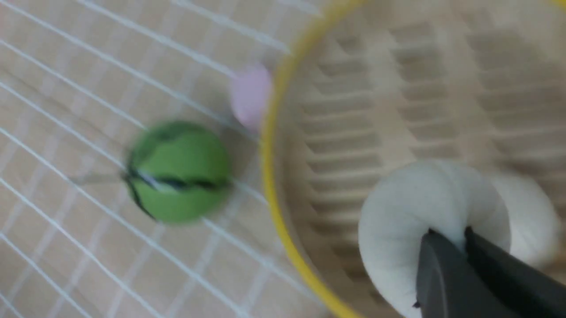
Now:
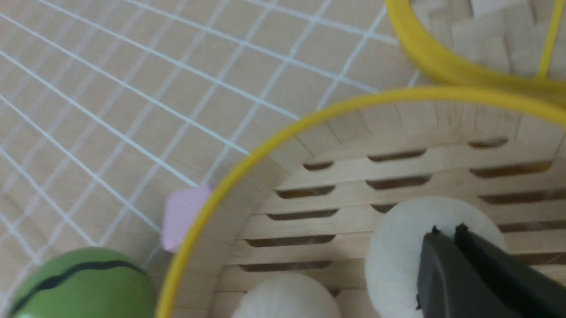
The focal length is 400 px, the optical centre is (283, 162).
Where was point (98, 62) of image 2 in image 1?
out of view
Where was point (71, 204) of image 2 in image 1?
[118, 100]
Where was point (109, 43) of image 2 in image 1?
out of view
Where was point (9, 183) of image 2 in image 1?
[46, 87]
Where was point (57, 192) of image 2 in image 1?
[102, 90]
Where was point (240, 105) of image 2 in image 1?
[273, 6]
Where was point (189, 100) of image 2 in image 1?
[221, 3]
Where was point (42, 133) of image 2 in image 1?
[70, 39]
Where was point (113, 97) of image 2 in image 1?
[141, 4]
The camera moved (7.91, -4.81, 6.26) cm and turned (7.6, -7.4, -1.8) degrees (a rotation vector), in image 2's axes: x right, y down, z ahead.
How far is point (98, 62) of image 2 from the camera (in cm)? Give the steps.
Same point in image 1: out of view, so can't triangulate
Depth by eye: about 42.6 cm
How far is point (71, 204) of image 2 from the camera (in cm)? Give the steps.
Same point in image 1: (118, 100)
Lens distortion: small
Corrected for the turn = (118, 100) rotated by (-7.6, 7.4, 1.8) degrees = (178, 151)
Shift in x = 178 - 71 = 107 px
Pixels from centre = 178 - 283 = -105 px
Depth = (focal length * move right - pixels from centre * move ahead) / shift = (400 * 7.91 - (-105) * 6.26) / 107 = (3164 - (-657.3)) / 107 = 3821.3 / 107 = 35.7 cm
